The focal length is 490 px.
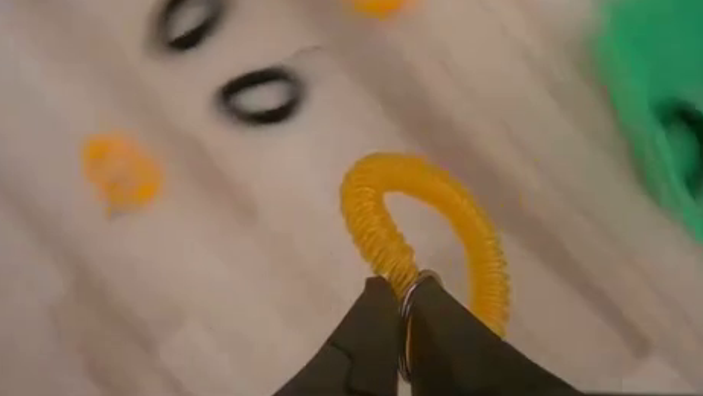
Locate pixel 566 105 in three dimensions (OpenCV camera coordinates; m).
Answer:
(0.143, -0.061, 0.329)

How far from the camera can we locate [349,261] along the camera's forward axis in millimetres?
347

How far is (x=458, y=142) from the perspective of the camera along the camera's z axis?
33.6cm

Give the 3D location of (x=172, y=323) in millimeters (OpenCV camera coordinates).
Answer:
(-132, 93, 360)

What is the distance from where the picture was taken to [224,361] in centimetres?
36.0

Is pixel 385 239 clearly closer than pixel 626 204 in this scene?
Yes

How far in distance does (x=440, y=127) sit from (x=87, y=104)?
0.247 metres

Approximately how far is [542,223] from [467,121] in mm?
87

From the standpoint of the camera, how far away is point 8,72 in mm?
349

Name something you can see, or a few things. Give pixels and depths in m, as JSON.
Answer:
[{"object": "orange spring keychain", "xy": [429, 236], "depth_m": 0.342}]

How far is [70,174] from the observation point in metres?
0.353

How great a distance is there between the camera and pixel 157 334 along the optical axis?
36.1cm

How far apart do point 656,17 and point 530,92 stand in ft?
0.294

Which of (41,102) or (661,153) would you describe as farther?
(41,102)

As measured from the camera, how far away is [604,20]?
0.322 metres

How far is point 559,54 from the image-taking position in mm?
327

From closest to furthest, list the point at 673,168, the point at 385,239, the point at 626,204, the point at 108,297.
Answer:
1. the point at 385,239
2. the point at 673,168
3. the point at 626,204
4. the point at 108,297

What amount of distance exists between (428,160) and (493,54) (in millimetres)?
82
